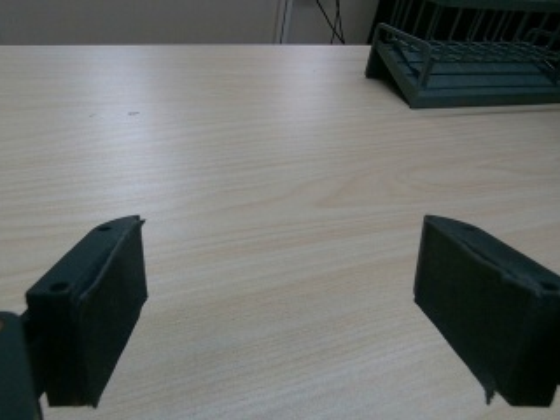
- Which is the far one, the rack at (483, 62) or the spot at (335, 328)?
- The rack at (483, 62).
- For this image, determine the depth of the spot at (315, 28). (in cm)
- 174.2 cm.
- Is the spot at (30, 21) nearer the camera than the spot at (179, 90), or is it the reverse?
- The spot at (179, 90).
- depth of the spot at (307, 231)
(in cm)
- 22.9 cm.
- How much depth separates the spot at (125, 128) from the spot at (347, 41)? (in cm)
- 152.8 cm.
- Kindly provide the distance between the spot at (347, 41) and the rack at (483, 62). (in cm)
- 148.9 cm.
